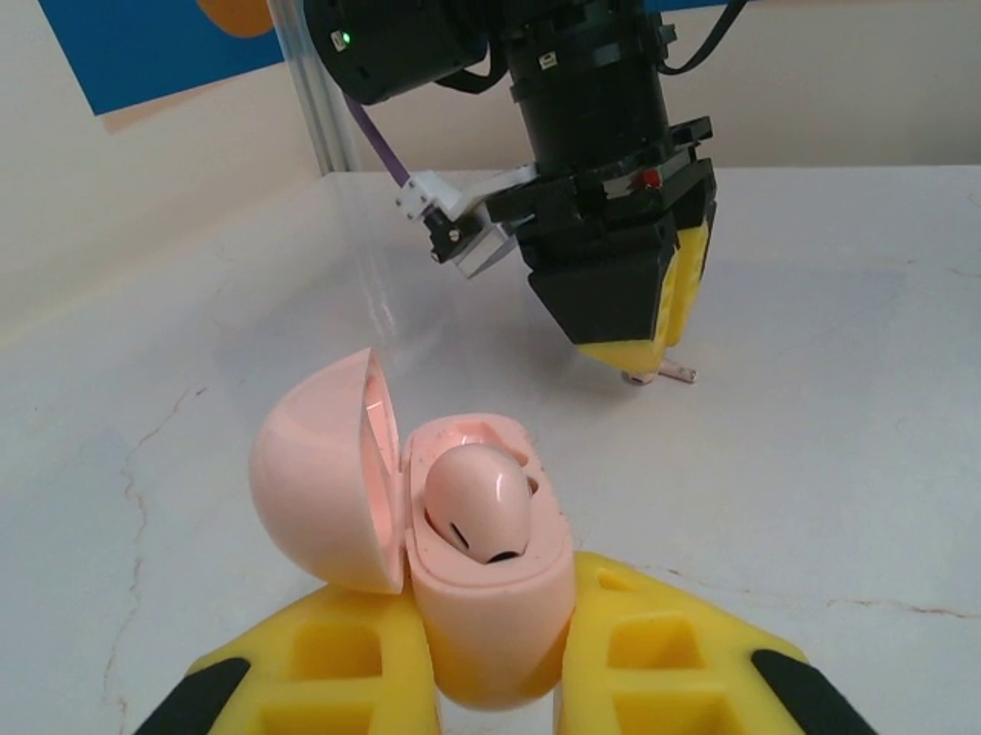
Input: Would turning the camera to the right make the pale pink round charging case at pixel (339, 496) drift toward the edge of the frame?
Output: yes
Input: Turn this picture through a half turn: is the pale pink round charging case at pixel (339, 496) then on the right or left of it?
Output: right
